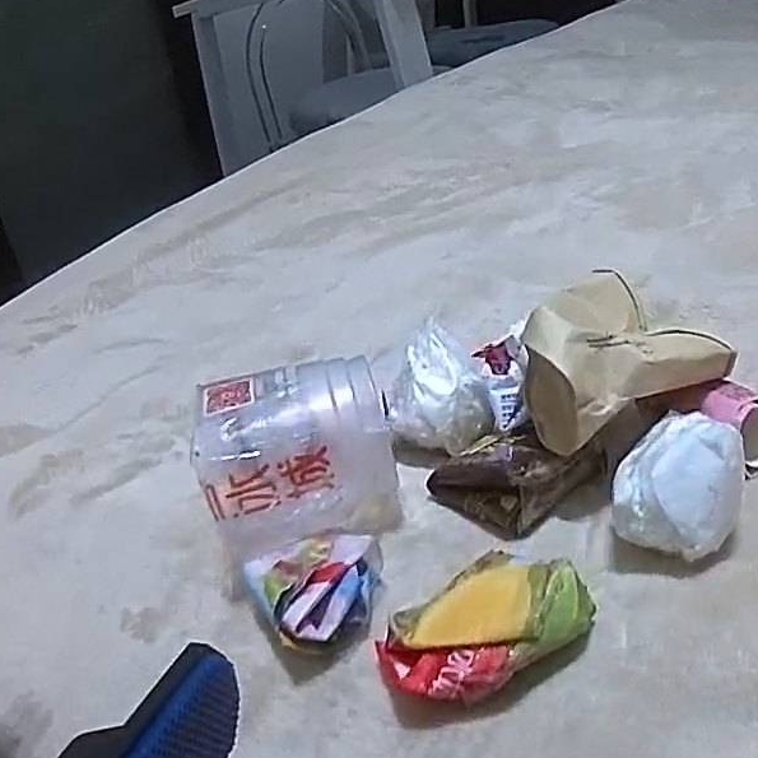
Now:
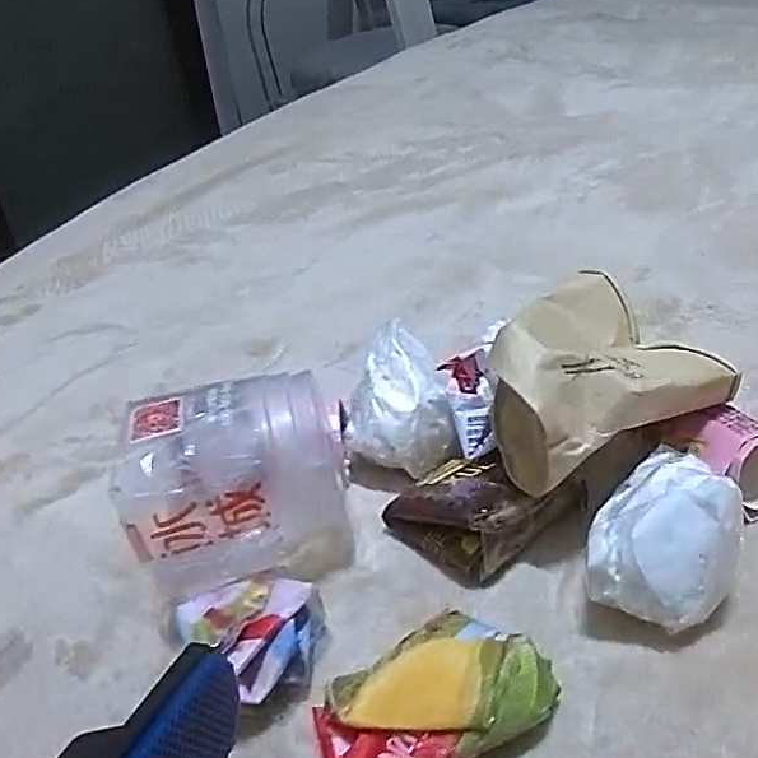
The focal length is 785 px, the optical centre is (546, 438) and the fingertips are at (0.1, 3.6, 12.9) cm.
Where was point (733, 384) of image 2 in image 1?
[730, 360]
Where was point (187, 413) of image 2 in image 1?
[258, 390]
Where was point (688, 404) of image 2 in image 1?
[692, 377]
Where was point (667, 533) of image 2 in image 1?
[681, 471]
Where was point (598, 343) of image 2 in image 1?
[613, 327]
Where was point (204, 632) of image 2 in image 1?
[275, 580]
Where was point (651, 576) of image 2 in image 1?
[670, 509]
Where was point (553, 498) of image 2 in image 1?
[579, 460]
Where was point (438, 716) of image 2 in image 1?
[494, 629]
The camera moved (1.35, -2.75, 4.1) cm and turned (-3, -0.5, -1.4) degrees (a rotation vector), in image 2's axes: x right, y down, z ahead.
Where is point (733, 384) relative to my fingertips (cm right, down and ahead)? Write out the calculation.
Same point in image 1: (730, 360)
Lens distortion: small
Corrected for the turn = (730, 360) rotated by (3, 0.5, 1.4) degrees = (741, 323)
Disparity in y = 323 - 384 = -61 px
Pixels from centre = 323 - 438 = -115 px
Depth = (focal length * move down - pixels from centre * move ahead) / disparity = (785 * (-2.75) - (-115) * 4.1) / (-61) = (-2158.75 - (-471.5)) / (-61) = -1687.25 / (-61) = 27.7 cm
Right of the camera = (x - centre x) * depth / focal length = (733 - 546) * 27.7 / 785 = 6.6 cm
Down from the camera = (y - centre y) * depth / focal length = (384 - 438) * 27.7 / 785 = -1.9 cm
From the fingertips = (right, down, depth) - fingertips = (6.6, -1.9, 27.7) - (0.1, 3.6, 12.9) = (6.5, -5.5, 14.8) cm
If I closed now, would that point be between the fingertips? no
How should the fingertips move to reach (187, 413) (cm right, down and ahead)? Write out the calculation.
Same point in image 1: (258, 390)
Lens distortion: too large to triangulate
Estimated depth ≈ 24.3 cm
Right of the camera ≈ -12.0 cm
Down from the camera ≈ -0.9 cm
From the fingertips = (right, down, depth) - fingertips = (-12.0, -0.9, 24.3) - (0.1, 3.6, 12.9) = (-12.1, -4.5, 11.4) cm
If I closed now, would that point be between the fingertips? no
